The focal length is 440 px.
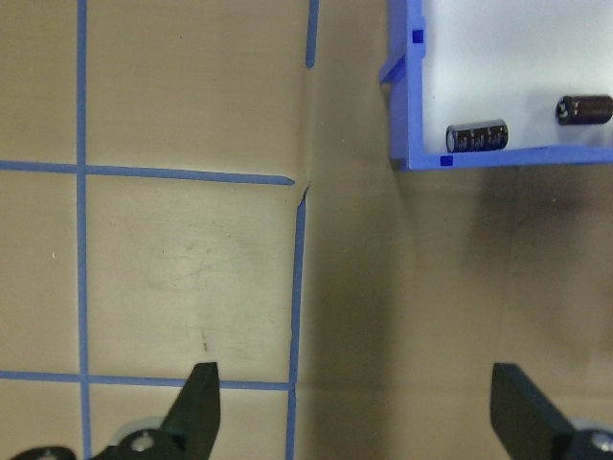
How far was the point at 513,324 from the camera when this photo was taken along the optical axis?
511 millimetres

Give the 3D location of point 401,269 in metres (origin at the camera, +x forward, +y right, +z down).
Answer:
(0.501, 0.103, 0.045)

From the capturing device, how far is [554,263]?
1.649 feet

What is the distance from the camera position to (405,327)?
1.672ft

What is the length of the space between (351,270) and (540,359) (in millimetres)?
246

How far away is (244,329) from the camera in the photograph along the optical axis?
0.51 m

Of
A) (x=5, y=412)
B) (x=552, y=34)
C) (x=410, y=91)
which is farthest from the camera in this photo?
(x=5, y=412)

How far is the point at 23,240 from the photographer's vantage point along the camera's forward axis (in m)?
0.49

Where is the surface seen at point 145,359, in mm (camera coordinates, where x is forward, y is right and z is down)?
(511, -191, 149)

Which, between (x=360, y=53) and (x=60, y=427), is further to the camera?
(x=60, y=427)

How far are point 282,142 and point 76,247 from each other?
25.8 cm

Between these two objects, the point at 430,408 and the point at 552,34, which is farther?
the point at 430,408

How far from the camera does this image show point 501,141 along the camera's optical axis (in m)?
0.44

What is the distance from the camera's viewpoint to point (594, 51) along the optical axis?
0.47 meters

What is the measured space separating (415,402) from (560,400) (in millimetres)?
173

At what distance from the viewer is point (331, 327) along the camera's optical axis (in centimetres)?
50.9

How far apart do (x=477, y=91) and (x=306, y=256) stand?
0.843ft

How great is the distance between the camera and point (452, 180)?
1.609ft

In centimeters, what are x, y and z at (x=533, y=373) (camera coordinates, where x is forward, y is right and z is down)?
(51.8, 26.0, 16.7)

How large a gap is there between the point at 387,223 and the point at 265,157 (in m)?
0.15

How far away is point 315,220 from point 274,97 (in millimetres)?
141

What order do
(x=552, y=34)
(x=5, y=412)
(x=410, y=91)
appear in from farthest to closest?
(x=5, y=412), (x=552, y=34), (x=410, y=91)
